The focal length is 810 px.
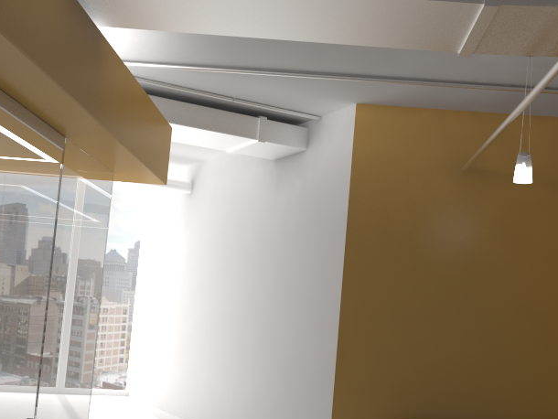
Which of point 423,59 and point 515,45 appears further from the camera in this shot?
point 423,59

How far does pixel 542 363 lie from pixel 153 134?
518 cm

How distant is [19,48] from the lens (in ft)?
16.2

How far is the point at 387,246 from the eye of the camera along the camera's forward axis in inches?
382

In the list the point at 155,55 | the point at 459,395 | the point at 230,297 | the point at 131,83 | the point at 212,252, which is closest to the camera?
the point at 131,83

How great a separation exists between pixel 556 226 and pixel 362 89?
2820mm

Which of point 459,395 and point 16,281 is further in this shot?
point 459,395

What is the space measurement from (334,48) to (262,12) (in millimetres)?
2163

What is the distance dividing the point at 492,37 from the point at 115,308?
12.0 meters

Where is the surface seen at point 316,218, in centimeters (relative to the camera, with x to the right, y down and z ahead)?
(49, 11, 1043)

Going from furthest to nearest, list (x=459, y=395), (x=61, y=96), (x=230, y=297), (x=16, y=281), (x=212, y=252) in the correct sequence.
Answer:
(x=212, y=252) → (x=230, y=297) → (x=459, y=395) → (x=16, y=281) → (x=61, y=96)

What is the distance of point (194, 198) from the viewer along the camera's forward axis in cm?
1454

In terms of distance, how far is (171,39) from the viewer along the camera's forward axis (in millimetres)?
8227

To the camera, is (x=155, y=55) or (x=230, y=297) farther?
(x=230, y=297)

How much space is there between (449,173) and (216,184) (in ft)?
16.4

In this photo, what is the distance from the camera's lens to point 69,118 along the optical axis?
6643 mm

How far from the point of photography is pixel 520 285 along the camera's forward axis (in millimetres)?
9547

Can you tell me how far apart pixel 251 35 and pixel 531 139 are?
4.61m

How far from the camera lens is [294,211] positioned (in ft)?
36.2

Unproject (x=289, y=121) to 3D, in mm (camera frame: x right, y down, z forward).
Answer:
(142, -1192, 11091)

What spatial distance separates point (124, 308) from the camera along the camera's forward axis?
54.6 ft

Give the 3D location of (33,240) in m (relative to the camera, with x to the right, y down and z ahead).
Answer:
(-2.06, 0.26, 6.78)

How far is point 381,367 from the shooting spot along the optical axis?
9493 millimetres
